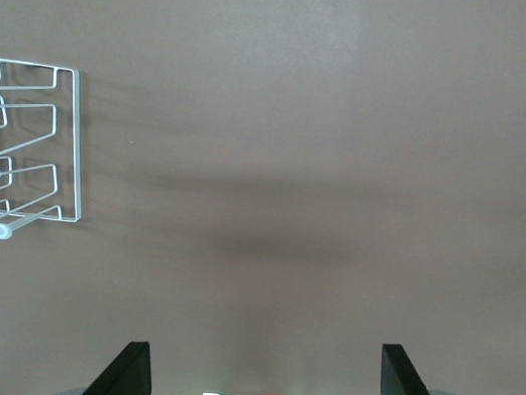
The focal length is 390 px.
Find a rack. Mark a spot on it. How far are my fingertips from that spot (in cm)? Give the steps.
Where the fingertips would meet: at (268, 349), depth ≈ 16.4 cm
Rack: at (23, 182), depth ≈ 59.3 cm
Forward = object depth - fingertip depth = 59.3 - 16.4 = 42.9 cm
Right of the fingertips ≈ -40.1 cm
Down from the fingertips ≈ -9.1 cm
Total distance = sqrt(forward^2 + right^2 + down^2) = sqrt(42.9^2 + (-40.1)^2 + (-9.1)^2) = 59.4 cm
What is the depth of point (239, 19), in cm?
53.0
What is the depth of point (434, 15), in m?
0.529
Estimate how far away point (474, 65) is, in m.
0.547
